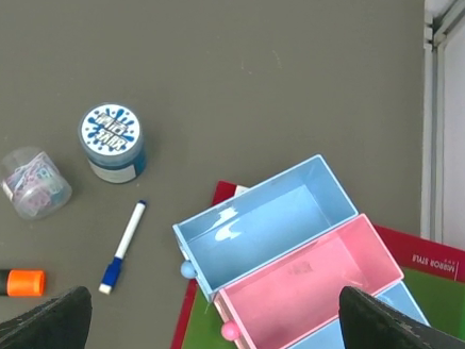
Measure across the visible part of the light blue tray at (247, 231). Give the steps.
Physical size ≈ 18.2 cm
Opposite edges: (182, 269), (336, 178)
Apparent size = sqrt((336 - 182)^2 + (269 - 178)^2) = 179 px
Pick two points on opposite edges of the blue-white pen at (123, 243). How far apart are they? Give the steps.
Physical size ≈ 11.1 cm
Opposite edges: (104, 293), (141, 200)
Apparent size = sqrt((141 - 104)^2 + (293 - 200)^2) = 100 px
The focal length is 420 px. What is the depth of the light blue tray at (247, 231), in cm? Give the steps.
Distance from the camera = focal length * physical size / apparent size = 420 * 18.2 / 179 = 42.7 cm
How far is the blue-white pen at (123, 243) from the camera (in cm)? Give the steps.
Distance from the camera = focal length * physical size / apparent size = 420 * 11.1 / 100 = 46.6 cm
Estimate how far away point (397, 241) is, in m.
0.497
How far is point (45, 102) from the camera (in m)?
0.500
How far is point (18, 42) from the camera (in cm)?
51.6
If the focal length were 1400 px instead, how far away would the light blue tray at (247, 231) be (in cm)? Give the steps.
Distance from the camera = focal length * physical size / apparent size = 1400 * 18.2 / 179 = 142.3 cm
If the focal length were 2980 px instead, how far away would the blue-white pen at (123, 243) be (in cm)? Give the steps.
Distance from the camera = focal length * physical size / apparent size = 2980 * 11.1 / 100 = 330.8 cm
